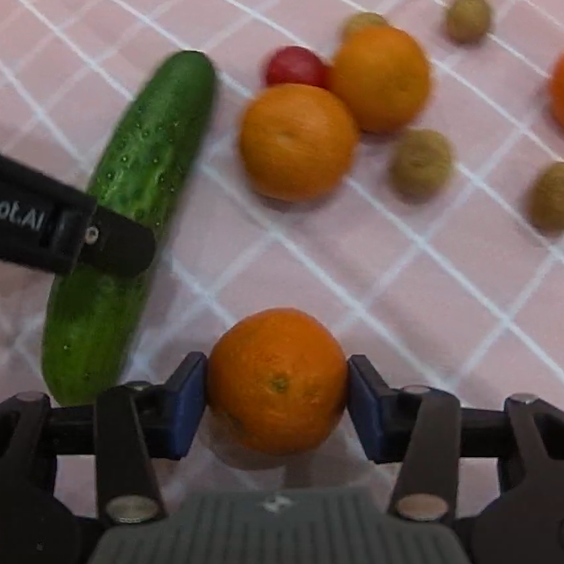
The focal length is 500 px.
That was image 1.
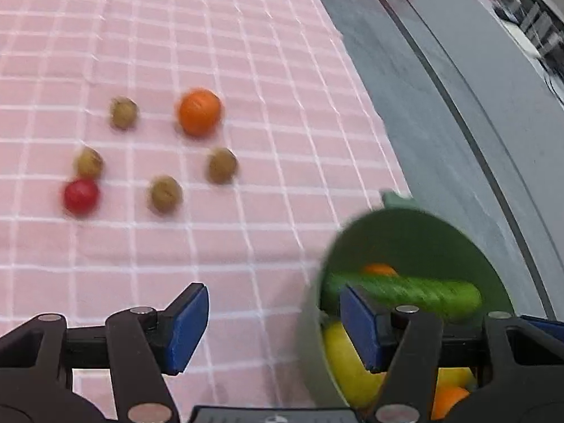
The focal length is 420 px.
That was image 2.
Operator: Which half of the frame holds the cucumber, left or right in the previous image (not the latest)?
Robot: left
